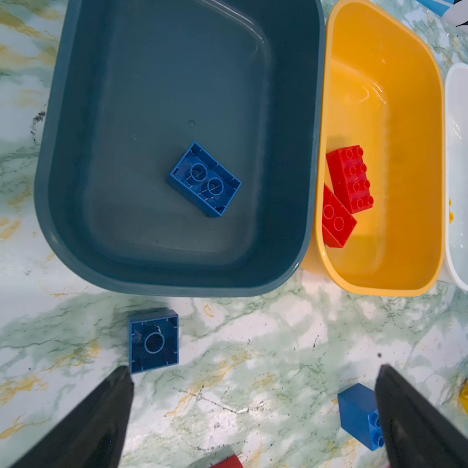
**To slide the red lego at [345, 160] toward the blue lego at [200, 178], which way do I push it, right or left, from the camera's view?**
left

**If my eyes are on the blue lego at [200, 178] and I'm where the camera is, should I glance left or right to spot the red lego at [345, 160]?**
right

